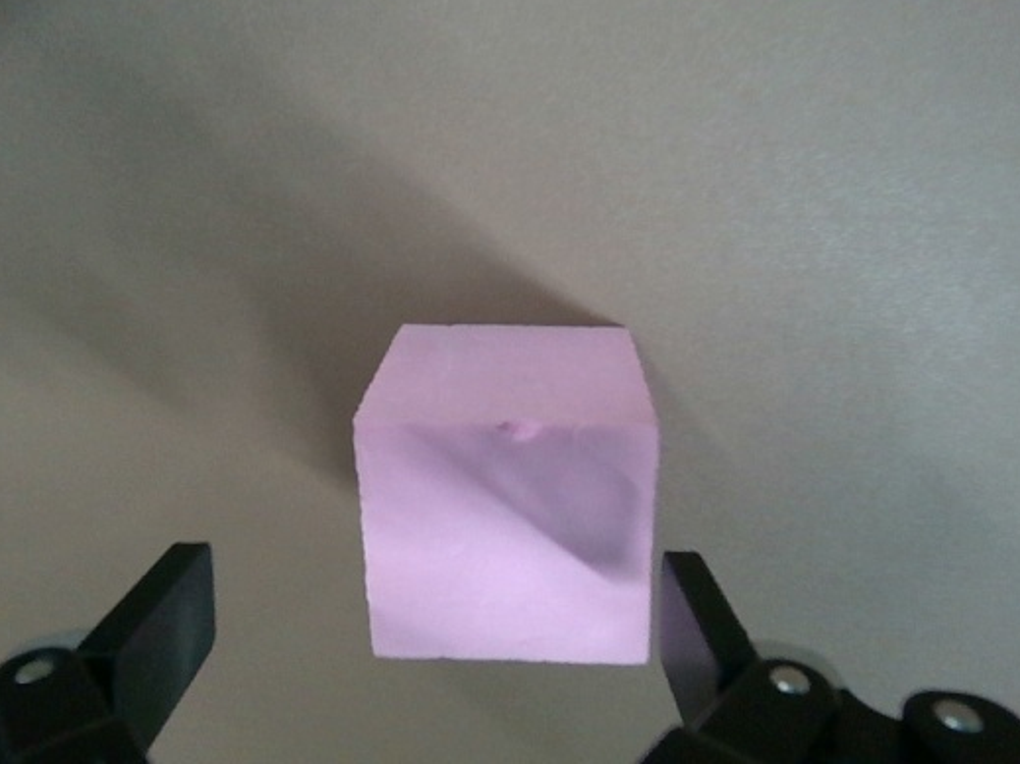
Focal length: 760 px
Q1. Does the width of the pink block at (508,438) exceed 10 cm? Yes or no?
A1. No

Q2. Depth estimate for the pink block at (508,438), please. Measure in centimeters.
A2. 14.5 cm

